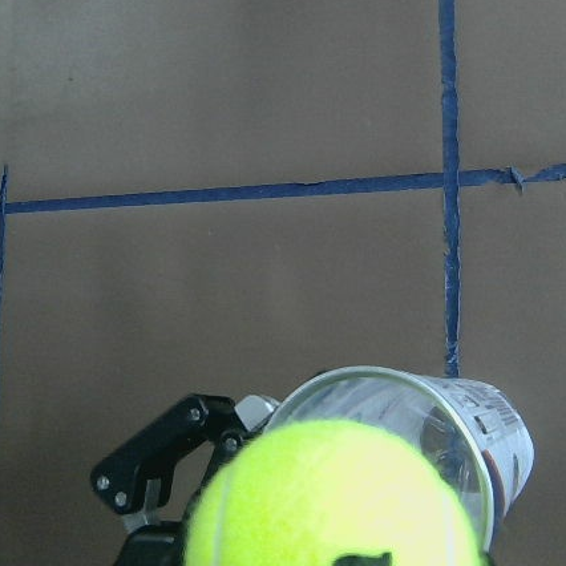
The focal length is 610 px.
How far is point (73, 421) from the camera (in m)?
0.508
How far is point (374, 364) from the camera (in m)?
0.408
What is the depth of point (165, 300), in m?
0.477
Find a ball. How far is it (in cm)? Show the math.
Pixel: (323, 492)
Endpoints: (202, 492), (453, 492)
Apparent size = 453 - 202 = 251 px
Physical size ≈ 6.3 cm
Distance from the camera = focal length · physical size / apparent size = 610 · 6.3 / 251 = 15.3 cm
